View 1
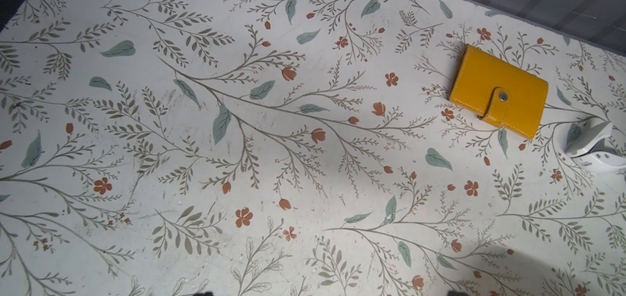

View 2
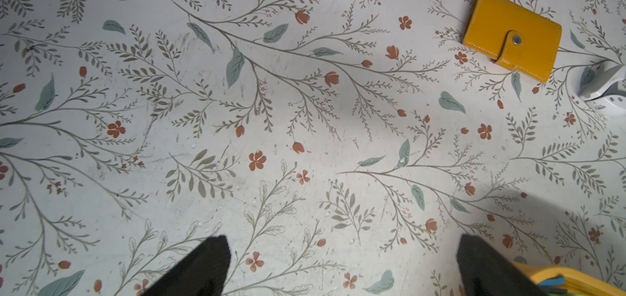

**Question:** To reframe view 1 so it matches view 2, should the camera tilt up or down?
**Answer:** down

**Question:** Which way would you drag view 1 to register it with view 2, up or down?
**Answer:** up

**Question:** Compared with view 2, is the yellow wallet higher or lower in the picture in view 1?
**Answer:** lower

